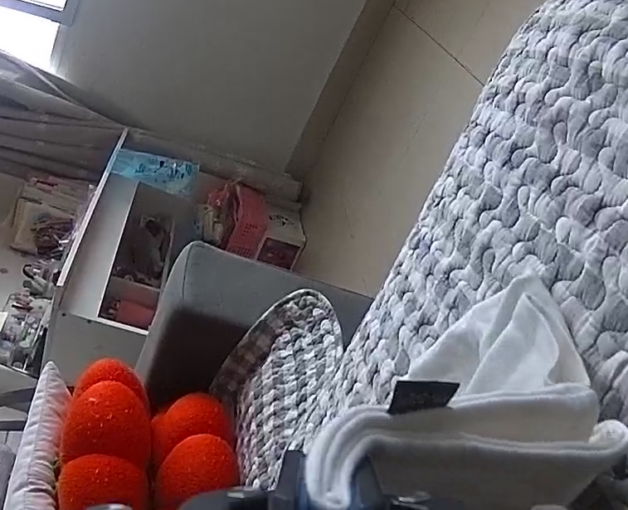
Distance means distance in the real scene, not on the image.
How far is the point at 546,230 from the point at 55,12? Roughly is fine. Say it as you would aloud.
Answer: seven feet
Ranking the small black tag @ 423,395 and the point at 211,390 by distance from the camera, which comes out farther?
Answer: the point at 211,390
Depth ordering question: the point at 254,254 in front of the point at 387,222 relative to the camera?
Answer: no
